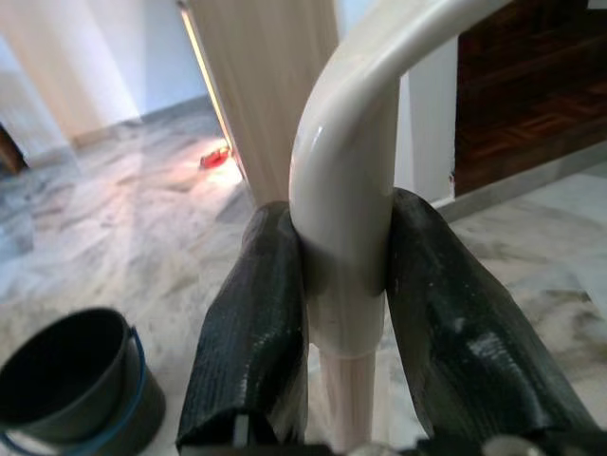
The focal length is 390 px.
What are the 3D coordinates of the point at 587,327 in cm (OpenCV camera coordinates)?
(62.9, 23.5, 85.4)

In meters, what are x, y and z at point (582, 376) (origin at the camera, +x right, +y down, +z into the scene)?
(0.574, 0.320, 0.792)

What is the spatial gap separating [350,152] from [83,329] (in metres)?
0.99

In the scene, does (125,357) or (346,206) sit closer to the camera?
(346,206)

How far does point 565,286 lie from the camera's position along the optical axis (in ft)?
3.07

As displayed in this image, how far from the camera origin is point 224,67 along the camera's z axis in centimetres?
117.2

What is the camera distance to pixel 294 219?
0.08 meters

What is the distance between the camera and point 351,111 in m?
0.06

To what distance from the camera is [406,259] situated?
6.4 centimetres

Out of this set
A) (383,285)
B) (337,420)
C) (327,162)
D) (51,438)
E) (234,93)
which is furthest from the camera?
(234,93)

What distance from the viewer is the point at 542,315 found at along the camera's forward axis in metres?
0.89

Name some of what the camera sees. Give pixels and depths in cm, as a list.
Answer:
- curved white grip (346, 171): 6.7 cm

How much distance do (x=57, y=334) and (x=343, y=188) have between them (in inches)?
39.39

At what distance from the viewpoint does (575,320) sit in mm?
869

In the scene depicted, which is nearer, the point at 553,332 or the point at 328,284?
the point at 328,284

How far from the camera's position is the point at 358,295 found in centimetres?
8.7

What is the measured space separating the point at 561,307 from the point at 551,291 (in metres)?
0.05

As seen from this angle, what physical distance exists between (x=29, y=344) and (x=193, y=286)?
0.48 metres
